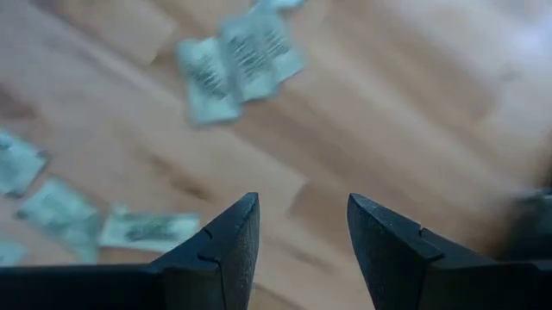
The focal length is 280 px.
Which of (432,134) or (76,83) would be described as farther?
(432,134)

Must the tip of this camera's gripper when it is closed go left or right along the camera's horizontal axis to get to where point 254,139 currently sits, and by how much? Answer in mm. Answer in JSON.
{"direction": "left", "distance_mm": 31}

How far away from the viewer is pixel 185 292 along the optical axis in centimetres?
4.3

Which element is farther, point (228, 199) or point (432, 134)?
point (432, 134)

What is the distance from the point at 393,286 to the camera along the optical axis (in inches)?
2.88

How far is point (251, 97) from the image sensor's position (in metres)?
0.21

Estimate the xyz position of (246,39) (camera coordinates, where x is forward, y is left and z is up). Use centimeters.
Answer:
(20.6, 2.5, 8.6)

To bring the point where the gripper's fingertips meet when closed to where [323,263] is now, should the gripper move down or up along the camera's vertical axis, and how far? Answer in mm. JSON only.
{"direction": "down", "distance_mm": 68}

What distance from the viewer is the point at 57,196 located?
7.53 inches

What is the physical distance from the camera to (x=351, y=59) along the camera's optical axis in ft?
0.74

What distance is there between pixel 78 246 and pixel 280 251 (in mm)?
143

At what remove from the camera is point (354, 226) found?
0.10 meters

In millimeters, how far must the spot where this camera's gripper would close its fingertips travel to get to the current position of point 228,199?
116

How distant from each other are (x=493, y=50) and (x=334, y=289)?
9.89 inches

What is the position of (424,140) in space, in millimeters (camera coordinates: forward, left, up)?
(239, -123, 13)

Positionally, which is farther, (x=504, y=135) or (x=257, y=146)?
(x=504, y=135)

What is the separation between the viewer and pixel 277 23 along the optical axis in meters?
0.21

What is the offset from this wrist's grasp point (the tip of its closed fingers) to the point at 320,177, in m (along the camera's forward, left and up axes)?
(0.115, -0.021, 0.001)

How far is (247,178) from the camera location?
215 millimetres

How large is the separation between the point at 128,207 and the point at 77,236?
0.04 metres

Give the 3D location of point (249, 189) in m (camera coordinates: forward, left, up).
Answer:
(0.215, 0.023, -0.025)

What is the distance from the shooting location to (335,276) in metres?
0.23

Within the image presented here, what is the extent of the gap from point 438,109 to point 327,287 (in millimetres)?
176

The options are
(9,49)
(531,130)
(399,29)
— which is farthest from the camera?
(531,130)

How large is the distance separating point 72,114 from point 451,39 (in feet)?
1.00

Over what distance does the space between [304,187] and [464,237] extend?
6.04 inches

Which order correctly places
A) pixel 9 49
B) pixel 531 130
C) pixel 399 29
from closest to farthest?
pixel 9 49, pixel 399 29, pixel 531 130
